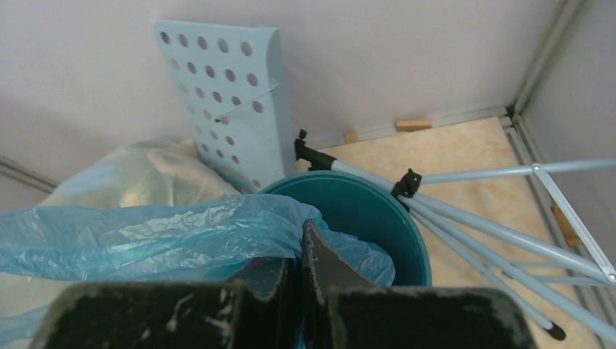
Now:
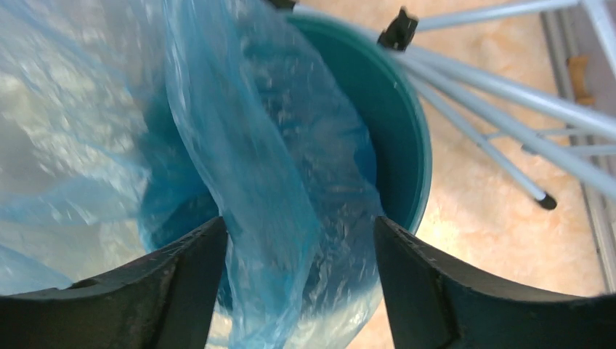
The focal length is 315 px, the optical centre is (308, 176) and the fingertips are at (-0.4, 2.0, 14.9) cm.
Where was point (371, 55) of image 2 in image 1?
[387, 202]
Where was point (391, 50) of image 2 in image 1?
[402, 196]
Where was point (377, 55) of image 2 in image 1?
[391, 203]
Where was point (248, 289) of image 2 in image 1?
out of view
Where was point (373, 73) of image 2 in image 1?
[389, 213]
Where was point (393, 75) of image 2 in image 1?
[402, 216]
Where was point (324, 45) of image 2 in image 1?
[355, 192]
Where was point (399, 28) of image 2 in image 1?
[408, 182]
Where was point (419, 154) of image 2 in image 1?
[422, 268]
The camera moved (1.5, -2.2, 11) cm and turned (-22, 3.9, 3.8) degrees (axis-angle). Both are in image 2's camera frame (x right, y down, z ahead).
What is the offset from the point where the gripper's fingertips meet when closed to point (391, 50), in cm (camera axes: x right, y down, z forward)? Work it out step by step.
Same point in image 1: (402, 196)
Lens distortion: small
Corrected for the turn = (402, 196) rotated by (22, -3.9, -3.8) degrees = (380, 66)
Parallax in y = 66 - 50 = 16 px
Pixels from centre = 66 - 176 = -110 px
Depth = (focal length × move down - pixels from centre × move ahead) / parallax = (315 × (-2.2) - (-110) × 11) / 16 = (-693 - (-1210)) / 16 = 517 / 16 = 32.3 cm
Right of the camera = (x - centre x) × depth / focal length = (391 - 308) × 32.3 / 315 = 8.5 cm
Down from the camera = (y - centre y) × depth / focal length = (50 - 176) × 32.3 / 315 = -12.9 cm
Offset = (right, down, depth) - fingertips = (8.5, -12.9, 32.3) - (-0.4, 2.0, 14.9) = (8.9, -14.9, 17.4) cm
Between the fingers? no
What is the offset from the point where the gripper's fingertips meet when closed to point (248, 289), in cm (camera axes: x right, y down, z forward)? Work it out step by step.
Same point in image 1: out of view, so can't triangulate
Estimated depth ≈ 15.4 cm
Right of the camera = (x - centre x) × depth / focal length = (248 - 308) × 15.4 / 315 = -2.9 cm
Down from the camera = (y - centre y) × depth / focal length = (289 - 176) × 15.4 / 315 = 5.5 cm
Offset = (right, down, depth) - fingertips = (-2.9, 5.5, 15.4) - (-0.4, 2.0, 14.9) = (-2.5, 3.5, 0.5) cm
Between the fingers? no
